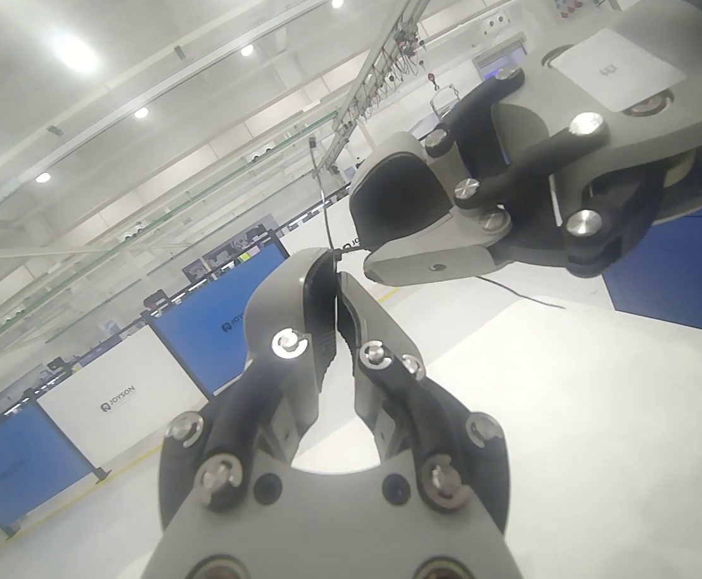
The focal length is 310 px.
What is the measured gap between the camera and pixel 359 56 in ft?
19.07

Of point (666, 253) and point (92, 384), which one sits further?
point (92, 384)

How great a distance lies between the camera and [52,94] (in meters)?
2.98

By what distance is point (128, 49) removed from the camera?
3.06 metres

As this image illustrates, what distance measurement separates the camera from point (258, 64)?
4.89m

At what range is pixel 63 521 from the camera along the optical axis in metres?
2.53

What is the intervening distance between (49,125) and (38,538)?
14.285 feet

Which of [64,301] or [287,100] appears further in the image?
[287,100]

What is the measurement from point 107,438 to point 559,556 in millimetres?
4123

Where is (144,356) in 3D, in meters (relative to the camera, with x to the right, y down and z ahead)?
(-2.067, 0.674, 2.920)

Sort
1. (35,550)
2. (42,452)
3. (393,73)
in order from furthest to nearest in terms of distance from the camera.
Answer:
(393,73)
(42,452)
(35,550)

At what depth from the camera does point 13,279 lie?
4.75 meters

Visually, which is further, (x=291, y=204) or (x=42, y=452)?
(x=291, y=204)

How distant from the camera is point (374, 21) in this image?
17.077ft

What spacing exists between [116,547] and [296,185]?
20.998 ft

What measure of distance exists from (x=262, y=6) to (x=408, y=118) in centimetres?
358.3

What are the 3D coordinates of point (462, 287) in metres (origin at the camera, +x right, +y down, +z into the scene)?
(0.869, -0.018, 2.392)

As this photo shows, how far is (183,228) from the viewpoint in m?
6.12

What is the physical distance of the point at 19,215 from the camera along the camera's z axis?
4.47 meters

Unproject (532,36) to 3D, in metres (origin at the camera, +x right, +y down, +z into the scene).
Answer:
(3.241, -4.489, 5.054)

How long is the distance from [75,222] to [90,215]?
11.30 inches

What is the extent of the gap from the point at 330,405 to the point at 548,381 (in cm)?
176.0

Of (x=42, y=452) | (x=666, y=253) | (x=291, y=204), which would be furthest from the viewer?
(x=291, y=204)
